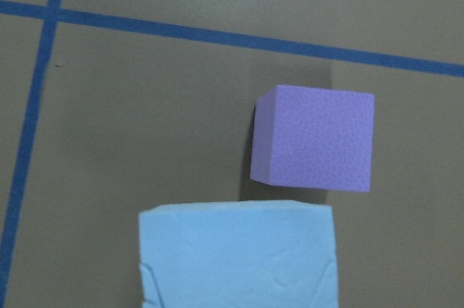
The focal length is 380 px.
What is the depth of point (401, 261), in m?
0.275
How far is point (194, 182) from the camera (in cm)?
27.1
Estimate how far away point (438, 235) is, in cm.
27.8
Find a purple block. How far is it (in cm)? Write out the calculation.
Position in the image: (312, 132)
Endpoints: (309, 187), (317, 88)
Size in the image = sqrt((317 - 309)**2 + (187 - 88)**2) = 99 px
Physical size ~ 5.8 cm
Depth = focal length * physical size / size in the image = 380 * 5.8 / 99 = 22.3 cm
